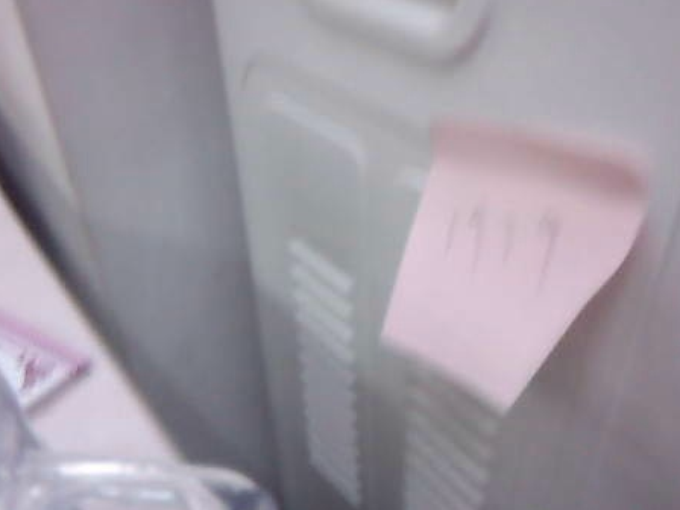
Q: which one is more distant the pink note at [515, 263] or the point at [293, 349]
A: the point at [293, 349]
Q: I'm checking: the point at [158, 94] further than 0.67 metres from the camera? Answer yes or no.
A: no
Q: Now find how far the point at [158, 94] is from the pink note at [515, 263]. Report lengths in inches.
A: 8.2 inches
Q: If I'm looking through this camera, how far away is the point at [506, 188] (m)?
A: 0.191 metres
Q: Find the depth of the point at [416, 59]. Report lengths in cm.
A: 20.6 centimetres
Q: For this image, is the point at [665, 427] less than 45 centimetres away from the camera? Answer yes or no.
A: yes
